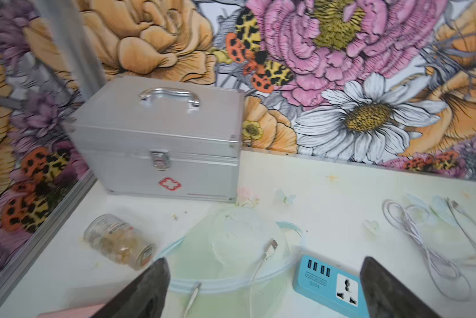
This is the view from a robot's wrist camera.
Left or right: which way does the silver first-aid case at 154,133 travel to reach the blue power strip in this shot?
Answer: right
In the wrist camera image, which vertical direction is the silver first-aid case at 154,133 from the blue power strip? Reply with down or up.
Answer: up
